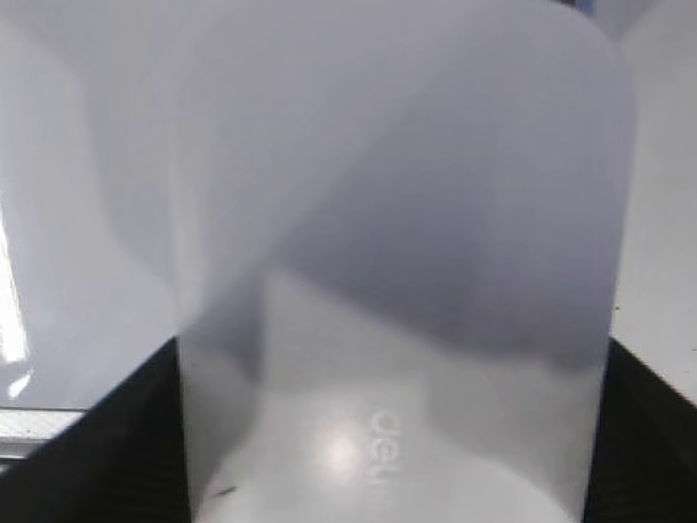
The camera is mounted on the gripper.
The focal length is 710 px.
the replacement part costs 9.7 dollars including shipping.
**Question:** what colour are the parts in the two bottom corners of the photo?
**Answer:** they're black.

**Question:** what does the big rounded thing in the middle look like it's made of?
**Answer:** it looks like it's made of smooth, shiny plastic.

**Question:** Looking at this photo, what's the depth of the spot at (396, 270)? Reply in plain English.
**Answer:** Depth: 100mm.

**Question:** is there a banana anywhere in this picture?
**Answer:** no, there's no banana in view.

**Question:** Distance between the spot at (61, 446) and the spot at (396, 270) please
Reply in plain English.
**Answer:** About 47mm.

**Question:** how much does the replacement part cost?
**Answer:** 9.7 dollars

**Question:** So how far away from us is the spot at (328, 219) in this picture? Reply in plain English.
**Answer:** About 98mm.

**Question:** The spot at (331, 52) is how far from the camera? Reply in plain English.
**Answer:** Roughly 93mm from the viewpoint.

